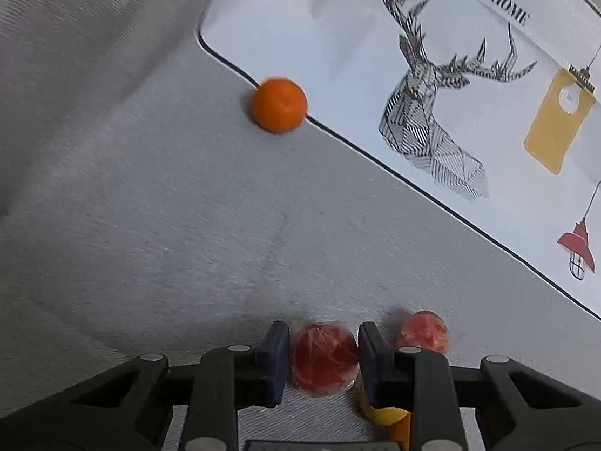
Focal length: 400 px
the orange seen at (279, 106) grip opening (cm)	3.5
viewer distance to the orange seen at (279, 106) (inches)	9.6
